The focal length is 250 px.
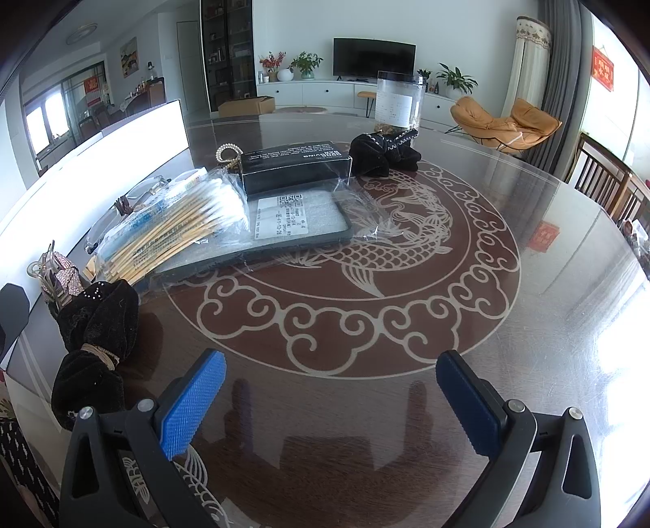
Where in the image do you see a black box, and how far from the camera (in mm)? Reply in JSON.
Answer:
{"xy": [295, 165], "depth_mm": 208}

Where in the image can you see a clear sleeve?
[301,215]

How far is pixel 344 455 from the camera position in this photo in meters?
0.096

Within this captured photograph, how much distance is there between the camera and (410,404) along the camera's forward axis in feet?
0.366

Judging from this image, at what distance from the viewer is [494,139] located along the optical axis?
1.249 metres

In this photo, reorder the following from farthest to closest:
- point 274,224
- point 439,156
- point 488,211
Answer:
point 439,156
point 488,211
point 274,224

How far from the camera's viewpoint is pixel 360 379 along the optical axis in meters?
0.122

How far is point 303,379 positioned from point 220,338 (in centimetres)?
5.6

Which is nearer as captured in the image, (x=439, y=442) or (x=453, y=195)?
(x=439, y=442)

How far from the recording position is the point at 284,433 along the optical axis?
0.335 ft

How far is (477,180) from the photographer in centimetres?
28.4

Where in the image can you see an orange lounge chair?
(506, 122)

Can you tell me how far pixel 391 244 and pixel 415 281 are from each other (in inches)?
1.52

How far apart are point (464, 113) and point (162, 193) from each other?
6.793 feet

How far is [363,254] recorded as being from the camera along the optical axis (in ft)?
0.594

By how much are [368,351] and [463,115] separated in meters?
2.036

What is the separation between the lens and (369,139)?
23.7 cm

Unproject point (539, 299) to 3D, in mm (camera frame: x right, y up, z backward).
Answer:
(176, -19, -154)

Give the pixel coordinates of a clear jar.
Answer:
(400, 102)

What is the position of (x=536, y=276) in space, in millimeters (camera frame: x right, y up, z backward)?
(190, 1, -170)

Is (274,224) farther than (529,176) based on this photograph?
No
